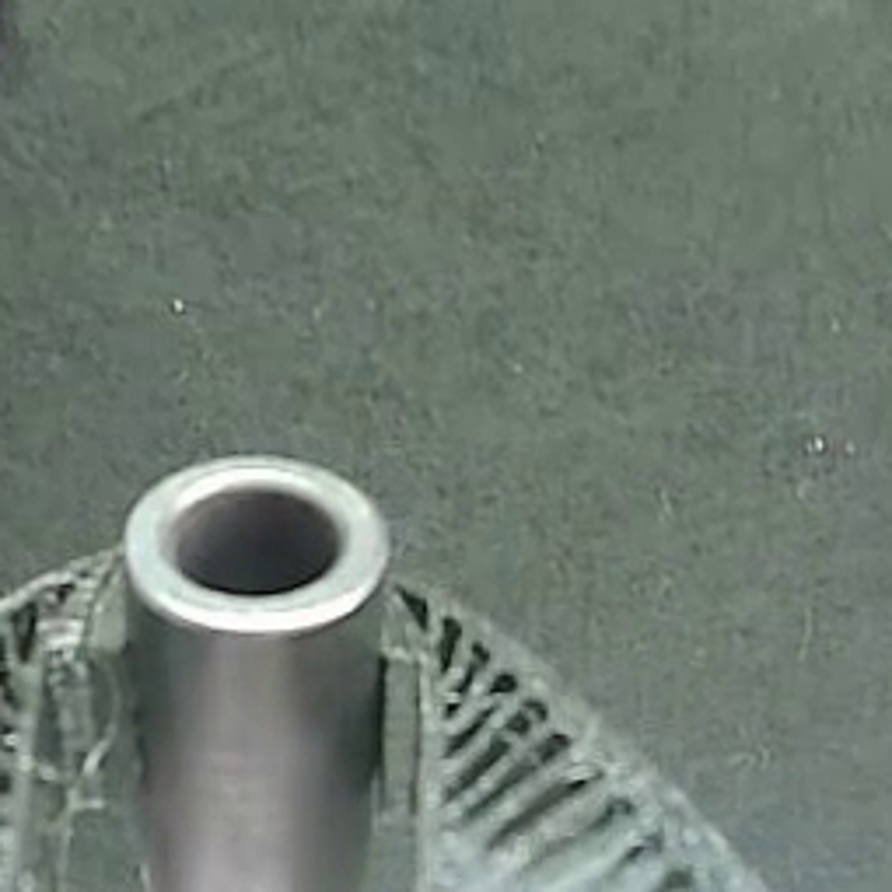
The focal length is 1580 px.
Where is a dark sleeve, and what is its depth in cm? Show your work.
Pixel: (257, 673)
Endpoints: (127, 704), (383, 704)
Apparent span = 383 - 127 = 256 px
True span ≈ 2.0 cm
Distance from the camera = focal length × true span / apparent span = 1580 × 2.0 / 256 = 12.3 cm
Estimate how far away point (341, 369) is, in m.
0.26
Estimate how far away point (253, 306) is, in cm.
26.2
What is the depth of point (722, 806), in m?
0.27
